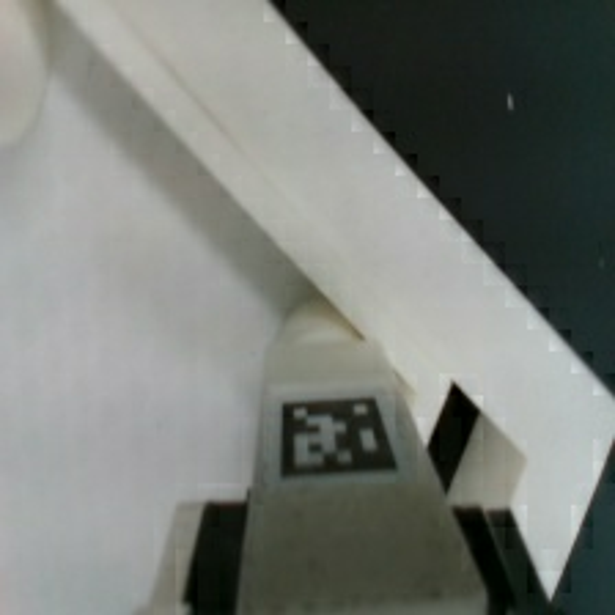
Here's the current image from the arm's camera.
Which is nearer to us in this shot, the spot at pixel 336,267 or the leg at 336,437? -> leg at 336,437
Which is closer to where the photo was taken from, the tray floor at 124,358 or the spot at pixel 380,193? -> spot at pixel 380,193
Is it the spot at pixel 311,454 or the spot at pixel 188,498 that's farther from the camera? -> spot at pixel 188,498
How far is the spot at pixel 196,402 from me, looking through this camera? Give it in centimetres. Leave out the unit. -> 14.2
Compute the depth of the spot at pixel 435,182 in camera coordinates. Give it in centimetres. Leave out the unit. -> 13.7
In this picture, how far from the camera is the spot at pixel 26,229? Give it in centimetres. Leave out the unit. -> 13.5
